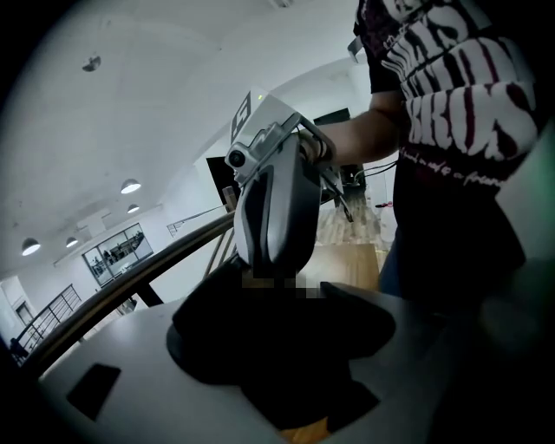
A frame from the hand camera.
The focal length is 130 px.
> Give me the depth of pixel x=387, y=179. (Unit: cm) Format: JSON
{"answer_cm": 176.7}
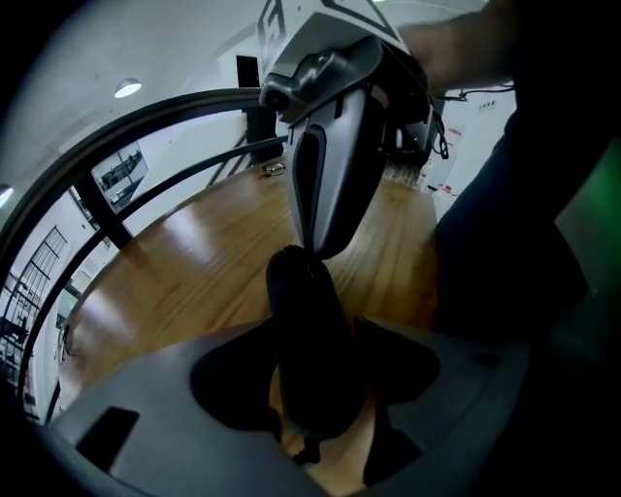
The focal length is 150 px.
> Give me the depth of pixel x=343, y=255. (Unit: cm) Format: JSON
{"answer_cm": 20.3}
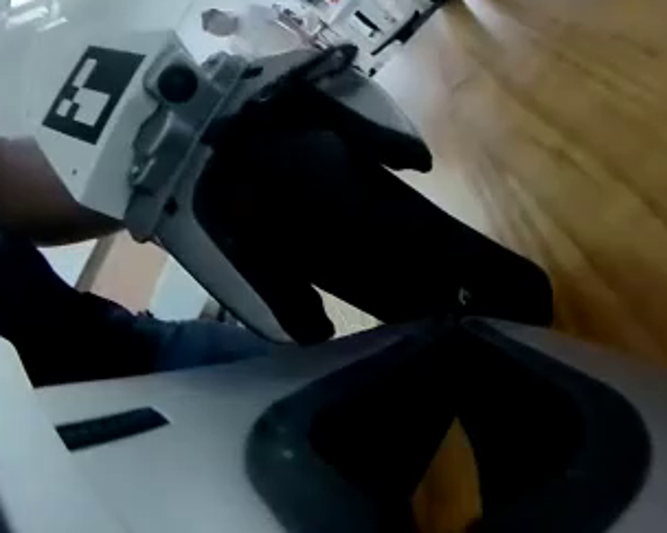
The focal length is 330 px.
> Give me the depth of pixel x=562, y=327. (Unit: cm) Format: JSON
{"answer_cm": 15.9}
